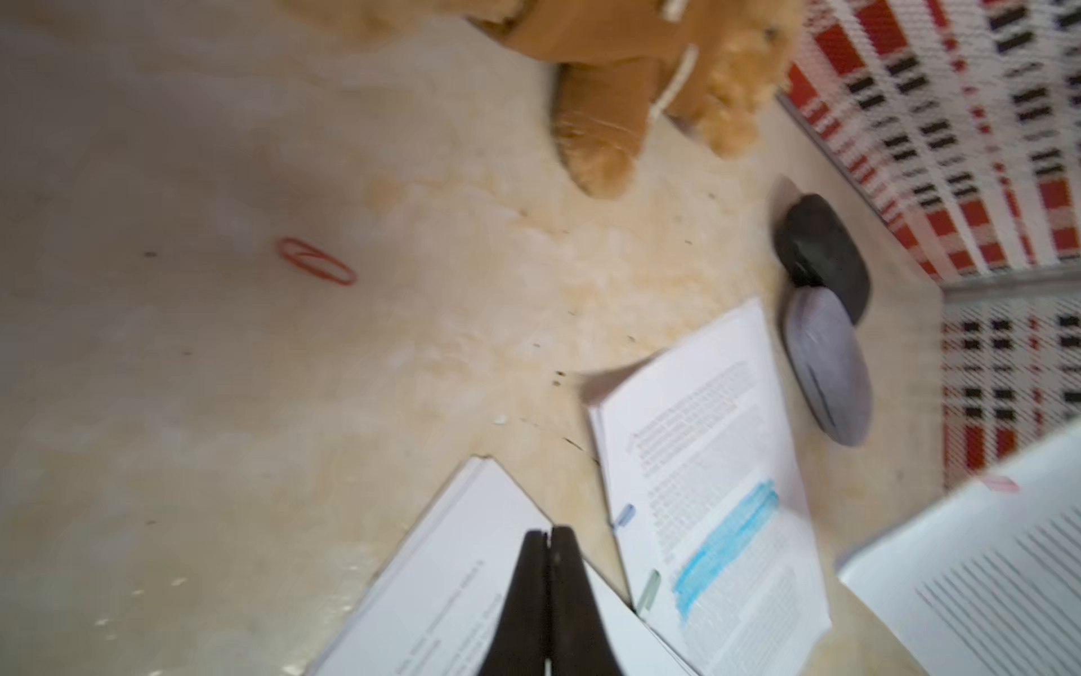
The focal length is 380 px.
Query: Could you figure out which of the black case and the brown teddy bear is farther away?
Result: black case
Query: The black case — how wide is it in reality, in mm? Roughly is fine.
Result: 69
